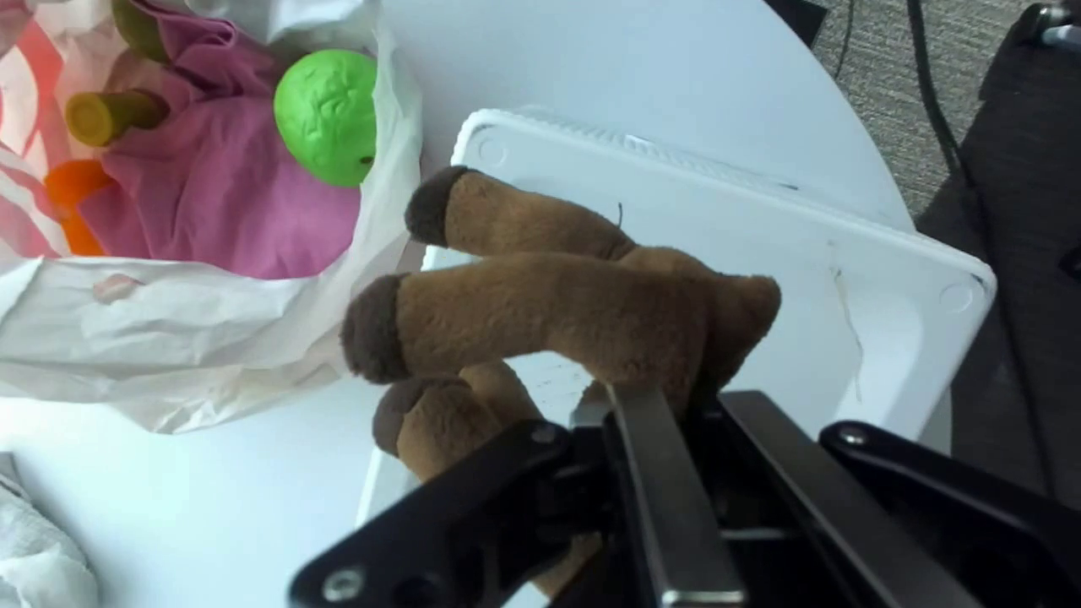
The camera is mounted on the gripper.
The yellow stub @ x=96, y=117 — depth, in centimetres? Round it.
45
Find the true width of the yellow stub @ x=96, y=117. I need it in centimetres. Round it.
3
